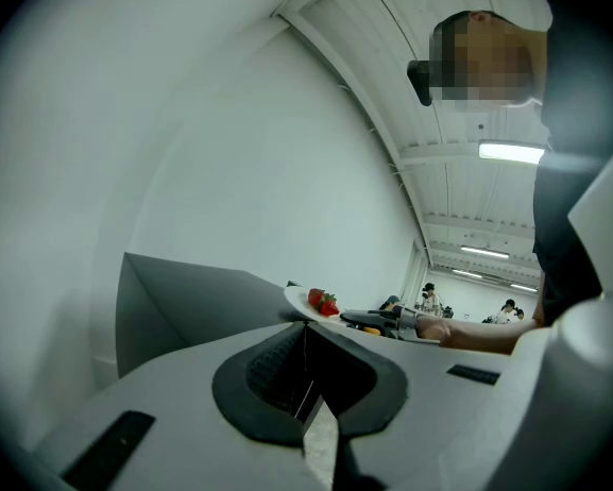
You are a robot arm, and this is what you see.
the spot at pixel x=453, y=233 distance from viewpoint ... 2.8 meters.
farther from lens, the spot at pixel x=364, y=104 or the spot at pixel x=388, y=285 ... The spot at pixel x=388, y=285.
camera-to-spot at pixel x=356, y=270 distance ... 1.6 meters.
